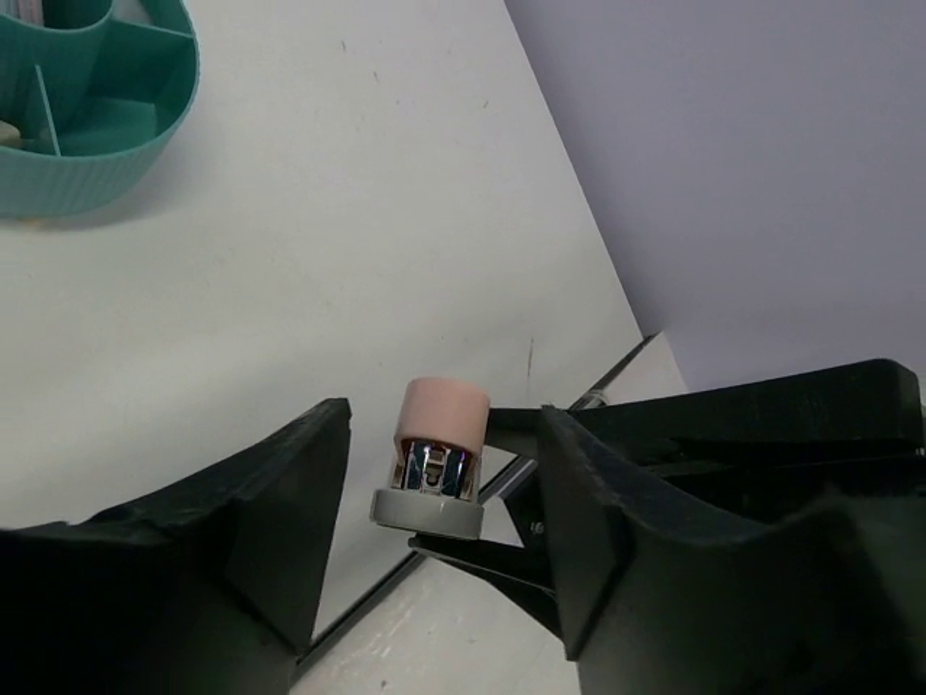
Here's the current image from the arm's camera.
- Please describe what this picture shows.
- The picture shows a small object with a pink top and a grey base near black gripper jaws, above a white surface on which a teal compartmented container stands at the upper left.
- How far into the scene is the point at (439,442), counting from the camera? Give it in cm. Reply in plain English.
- Relative to the camera, the point at (439,442) sits at a depth of 14 centimetres.
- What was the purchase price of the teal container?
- The price of the teal container cannot be determined from the photograph.
